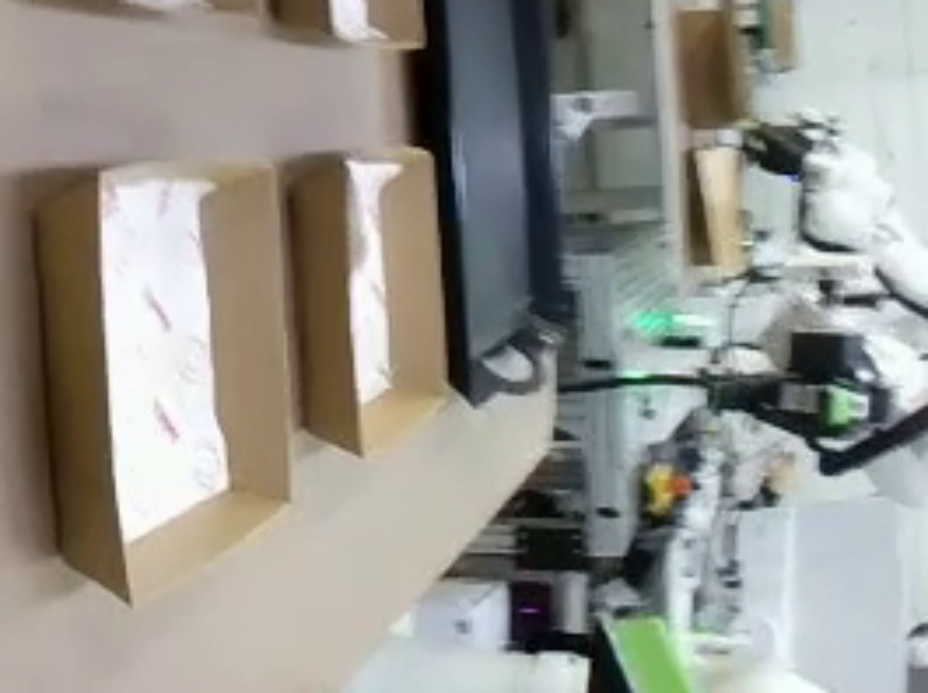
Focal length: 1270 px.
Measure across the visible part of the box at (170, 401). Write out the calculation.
True size ~ 15.7 cm
Endpoints: (155, 162), (182, 574)
Size in pixels = sqrt((182 - 155)**2 + (574 - 162)**2) = 413 px
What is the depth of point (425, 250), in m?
0.735
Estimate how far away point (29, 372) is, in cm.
42.3
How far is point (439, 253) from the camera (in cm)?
74.0
